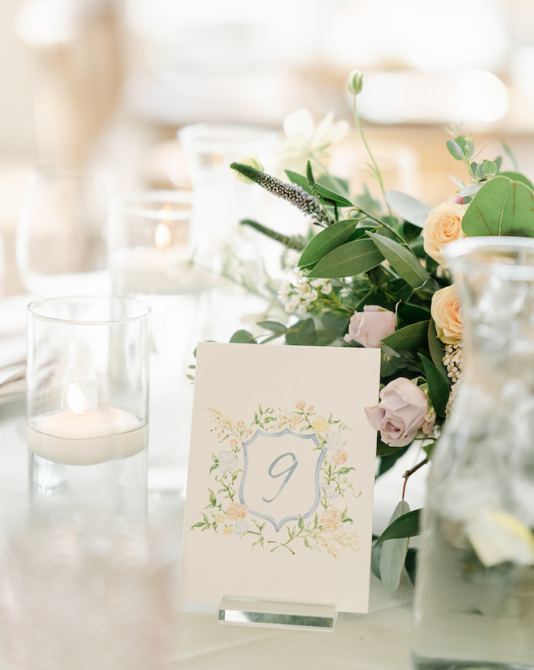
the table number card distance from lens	80.2 centimetres
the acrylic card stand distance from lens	77.9 centimetres
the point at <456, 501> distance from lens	67.8 centimetres
